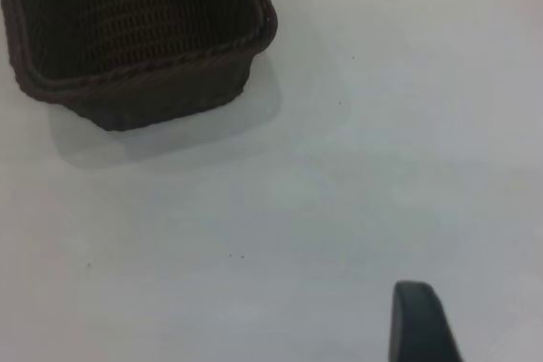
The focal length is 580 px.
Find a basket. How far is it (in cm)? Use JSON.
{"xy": [130, 42], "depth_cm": 54.2}
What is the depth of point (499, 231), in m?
0.474
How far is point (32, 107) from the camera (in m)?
0.522
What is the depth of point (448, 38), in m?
0.580
